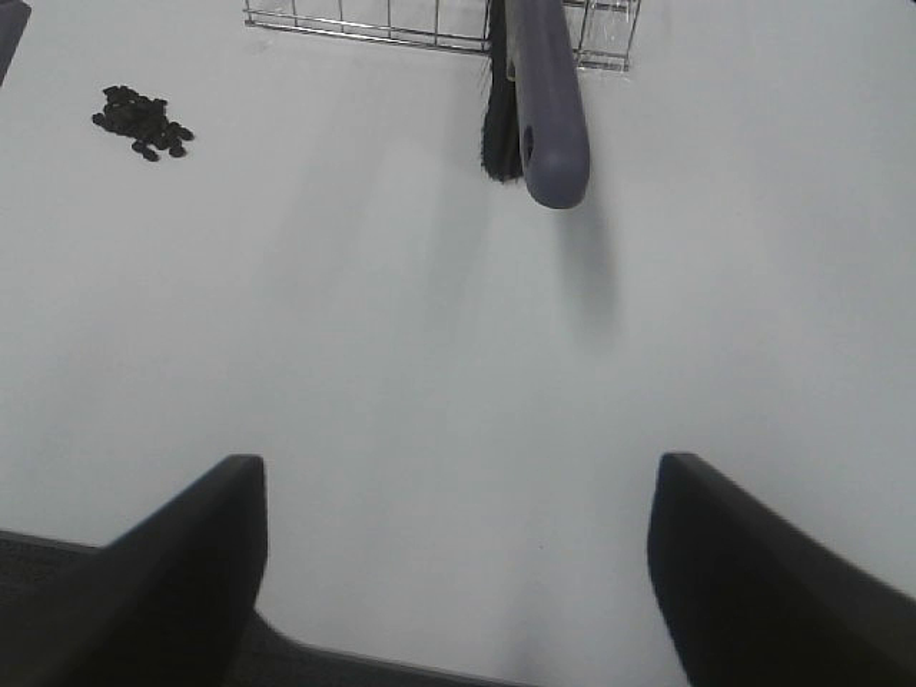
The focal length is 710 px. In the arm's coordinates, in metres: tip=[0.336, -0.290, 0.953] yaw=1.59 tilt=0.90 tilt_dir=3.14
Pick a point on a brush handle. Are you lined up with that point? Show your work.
Brush handle: at (551, 118)
Where the gripper would land, going straight down: (432, 654)
Gap right in the image: about 0.046 m
Gap up in the image: about 0.193 m
Image right, in the arm's axes = (cos(yaw), sin(yaw)) = (cos(1.59), sin(1.59)) = (-0.019, 1.000)
Image up, in the arm's axes = (-sin(yaw), cos(yaw)) = (-1.000, -0.019)
Move = gap right * image right + gap up * image up = 0.046 * (-0.019, 1.000) + 0.193 * (-1.000, -0.019) = (-0.194, 0.042) m
Goal = tip + move = (0.336, -0.290) + (-0.194, 0.042) = (0.142, -0.248) m
Length of the move = sqrt((-0.194)^2 + 0.042^2) = 0.198 m
Lined up (within 0.02 m)? 0.198 >= 0.02, so no
